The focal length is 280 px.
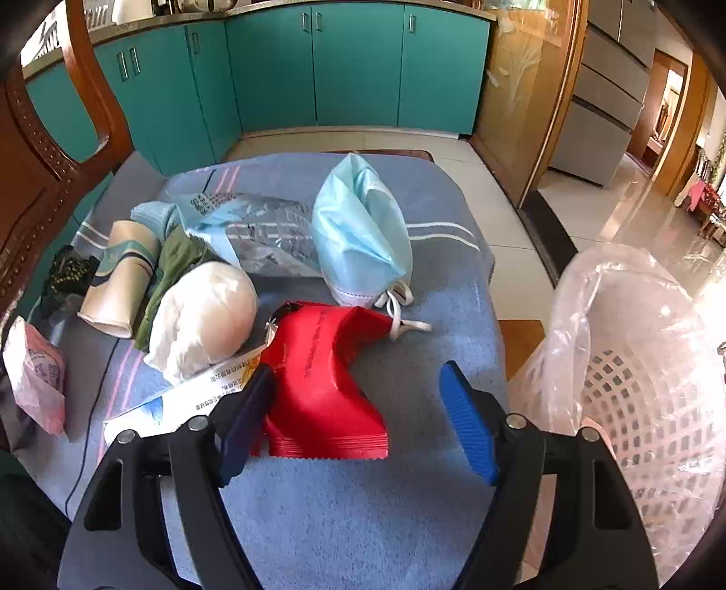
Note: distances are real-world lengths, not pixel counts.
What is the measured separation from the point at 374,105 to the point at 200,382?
1.478m

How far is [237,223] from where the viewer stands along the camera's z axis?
0.123m

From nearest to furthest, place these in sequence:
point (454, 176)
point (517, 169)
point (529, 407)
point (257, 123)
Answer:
point (529, 407) < point (517, 169) < point (454, 176) < point (257, 123)

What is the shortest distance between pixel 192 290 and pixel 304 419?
0.071 meters

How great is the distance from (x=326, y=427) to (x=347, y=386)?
0.018 meters

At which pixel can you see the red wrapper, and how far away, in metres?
(327, 377), 0.095 metres

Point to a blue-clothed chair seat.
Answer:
[345, 536]

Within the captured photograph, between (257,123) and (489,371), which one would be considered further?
(257,123)

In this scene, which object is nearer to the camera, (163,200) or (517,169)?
(163,200)

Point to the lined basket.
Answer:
(635, 409)

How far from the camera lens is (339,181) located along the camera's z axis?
13.8 centimetres

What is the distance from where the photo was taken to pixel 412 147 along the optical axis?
4.013 feet

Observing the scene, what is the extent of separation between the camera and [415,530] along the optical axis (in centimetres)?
9.2

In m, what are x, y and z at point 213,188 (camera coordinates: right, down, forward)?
(-0.153, -0.111, 0.248)

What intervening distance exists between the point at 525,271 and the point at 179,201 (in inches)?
35.99

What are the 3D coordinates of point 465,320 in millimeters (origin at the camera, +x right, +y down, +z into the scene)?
(62, 15, 155)

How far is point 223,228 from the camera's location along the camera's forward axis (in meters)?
0.120

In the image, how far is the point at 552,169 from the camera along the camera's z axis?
1.256 metres

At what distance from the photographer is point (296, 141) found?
124.1 cm

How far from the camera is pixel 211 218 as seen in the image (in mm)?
128
